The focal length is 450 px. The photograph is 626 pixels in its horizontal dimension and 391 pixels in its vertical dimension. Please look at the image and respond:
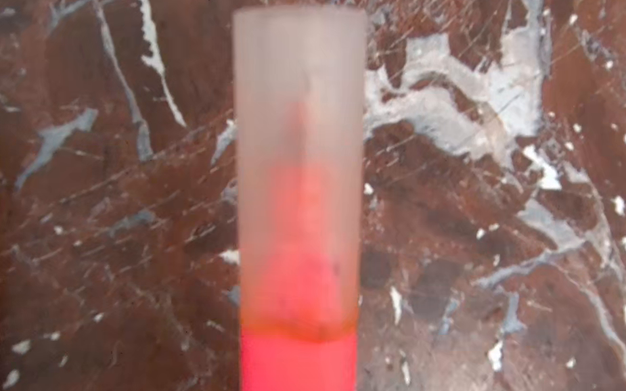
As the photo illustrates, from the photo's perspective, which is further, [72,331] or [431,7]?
[431,7]

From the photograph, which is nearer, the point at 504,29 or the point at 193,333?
the point at 193,333

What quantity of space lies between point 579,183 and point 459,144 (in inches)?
1.33

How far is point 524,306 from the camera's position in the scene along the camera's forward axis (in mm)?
114

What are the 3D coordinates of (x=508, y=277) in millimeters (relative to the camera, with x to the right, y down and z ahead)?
(48, 19, 114)

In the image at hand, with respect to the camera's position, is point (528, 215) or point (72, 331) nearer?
point (72, 331)

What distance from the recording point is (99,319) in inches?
3.81

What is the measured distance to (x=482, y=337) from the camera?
11.2cm

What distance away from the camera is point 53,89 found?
3.89 inches

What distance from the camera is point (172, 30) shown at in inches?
4.12

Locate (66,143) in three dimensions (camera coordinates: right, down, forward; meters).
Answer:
(-0.055, -0.011, 0.098)

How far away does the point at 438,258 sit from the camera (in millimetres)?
111

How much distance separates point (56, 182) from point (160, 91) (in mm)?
29

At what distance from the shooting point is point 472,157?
115 mm

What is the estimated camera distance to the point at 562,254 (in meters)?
0.117

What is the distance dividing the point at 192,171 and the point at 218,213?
0.035 feet

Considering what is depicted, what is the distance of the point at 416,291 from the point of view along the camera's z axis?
4.32 inches

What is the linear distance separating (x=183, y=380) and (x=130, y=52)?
0.228ft

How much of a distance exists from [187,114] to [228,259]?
3.2 centimetres

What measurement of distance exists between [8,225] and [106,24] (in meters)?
0.047

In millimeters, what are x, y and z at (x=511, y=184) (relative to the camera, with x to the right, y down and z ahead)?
(50, -3, 117)
